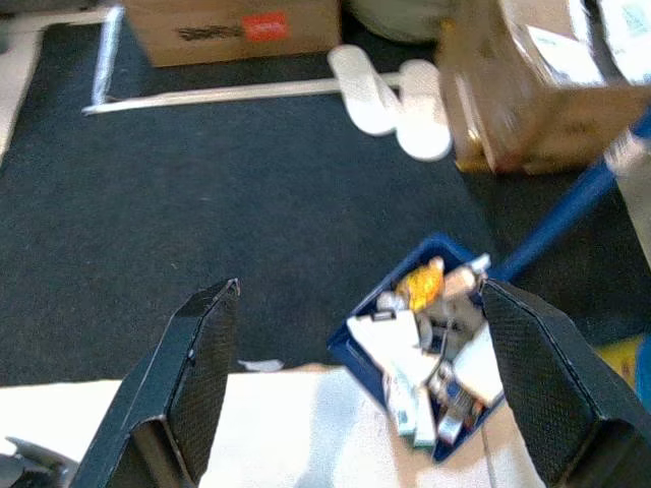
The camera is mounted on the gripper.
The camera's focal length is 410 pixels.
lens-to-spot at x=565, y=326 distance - 0.084 m
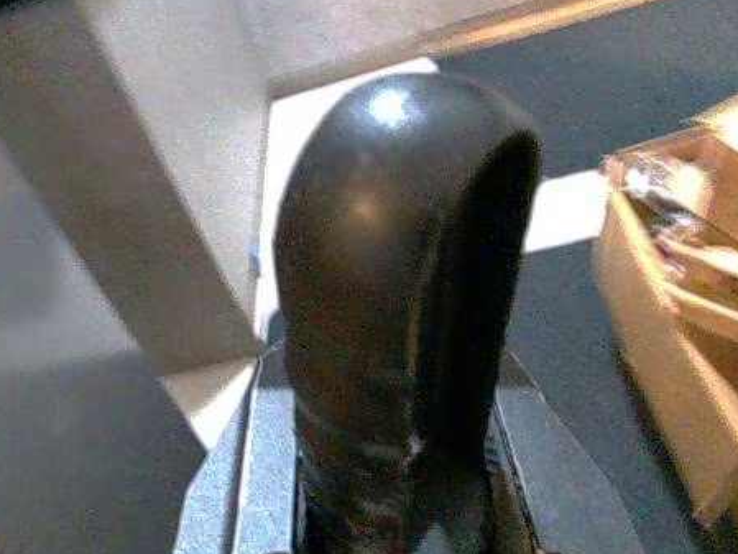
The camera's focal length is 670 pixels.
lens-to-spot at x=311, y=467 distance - 0.065 m
